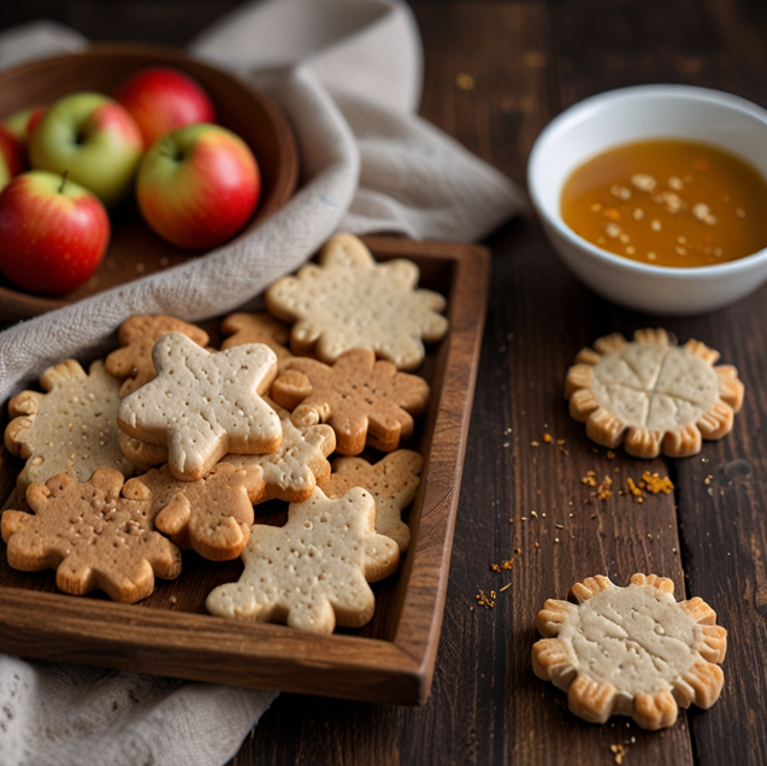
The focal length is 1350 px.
* **depth of the red apple at <198, 186>:** 662 mm.
* **depth of the pale cookie at <631, 649>:** 542 mm.
* **depth of the flower-shaped cookie at <311, 567>:** 555 mm.
* **depth of the green apple at <89, 145>:** 682 mm.
* **the flower-shaped cookie at <311, 567> max extent:** 77 mm.
